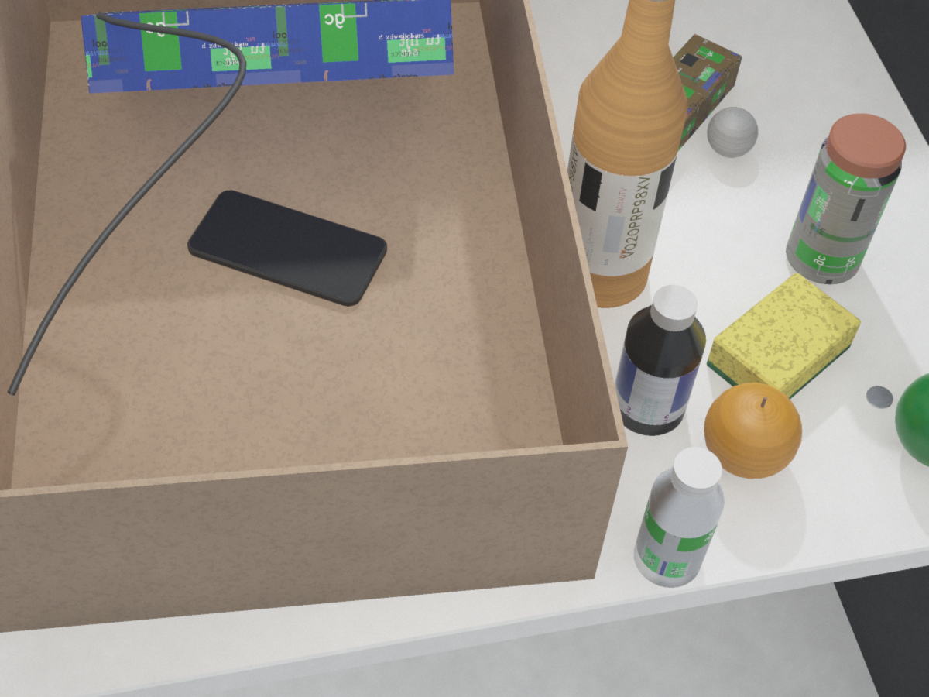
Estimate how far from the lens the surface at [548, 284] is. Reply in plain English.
1014 mm, roughly.
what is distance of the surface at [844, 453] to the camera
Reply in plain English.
1011 mm, roughly.
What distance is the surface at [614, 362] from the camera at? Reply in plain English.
About 1051 mm.
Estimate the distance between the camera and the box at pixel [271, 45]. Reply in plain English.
Roughly 1037 mm.
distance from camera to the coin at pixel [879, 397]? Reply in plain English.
Its depth is about 1039 mm.
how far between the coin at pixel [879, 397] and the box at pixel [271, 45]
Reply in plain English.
Roughly 529 mm.
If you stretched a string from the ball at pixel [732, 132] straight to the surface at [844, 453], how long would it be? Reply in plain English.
approx 298 mm
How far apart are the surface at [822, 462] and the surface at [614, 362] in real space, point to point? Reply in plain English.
Somewhere around 170 mm.
